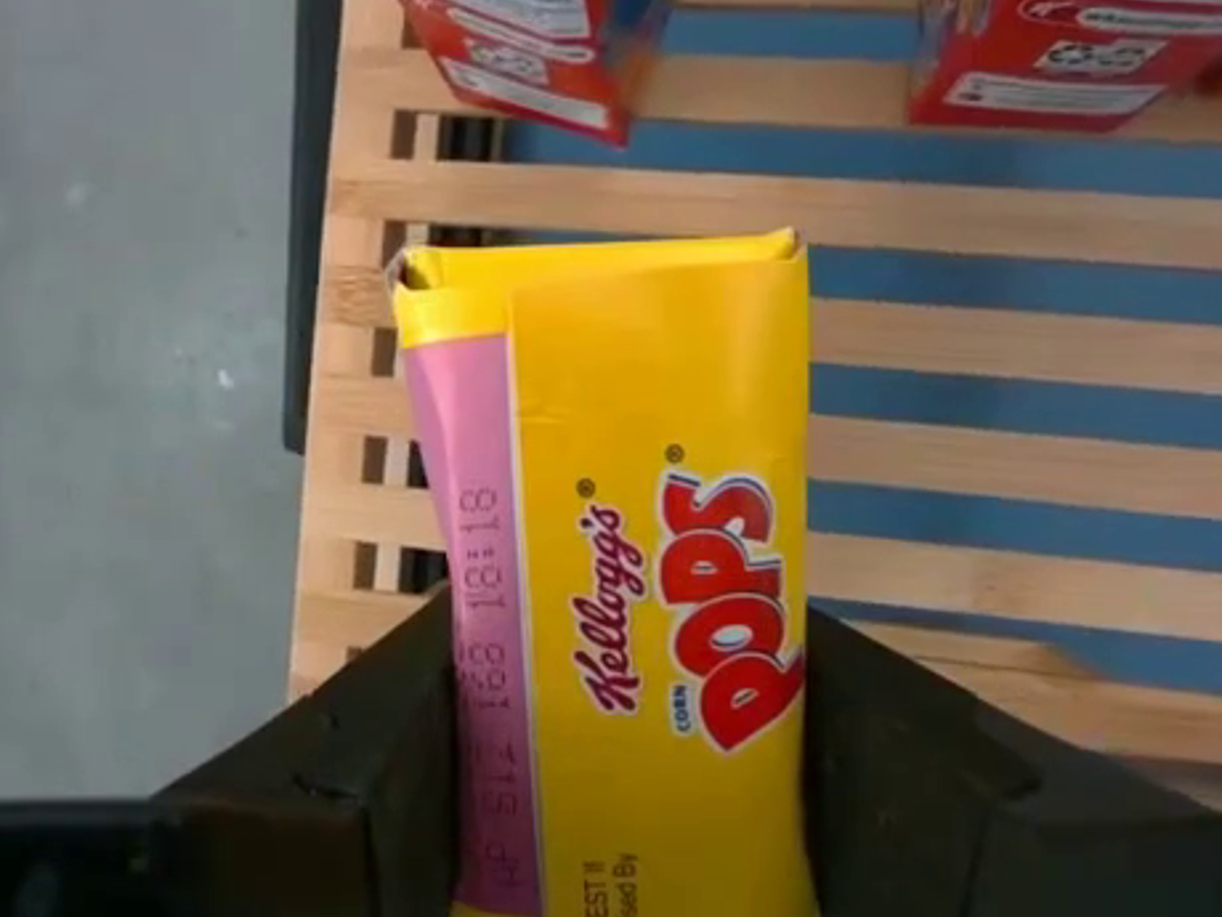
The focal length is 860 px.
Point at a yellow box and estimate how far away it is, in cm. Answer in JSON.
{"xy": [625, 546], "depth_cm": 7.9}
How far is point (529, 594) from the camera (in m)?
0.080
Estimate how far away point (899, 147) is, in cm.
19.7
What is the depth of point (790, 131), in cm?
19.9
